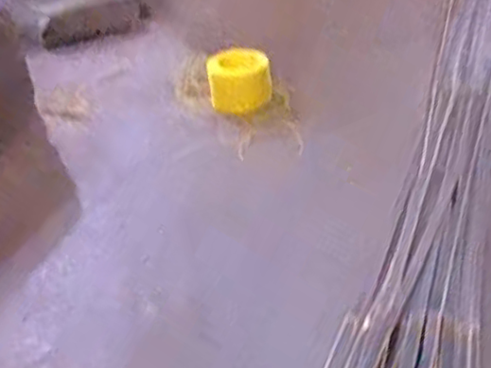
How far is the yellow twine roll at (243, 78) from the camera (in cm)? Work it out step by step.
Opposite edges: (240, 47), (240, 117)
Real span: about 11.1 cm
Span in the image = 117 - 47 = 70 px
Focal length: about 680 px
Distance from the camera = focal length * real span / span in the image = 680 * 11.1 / 70 = 107.8 cm
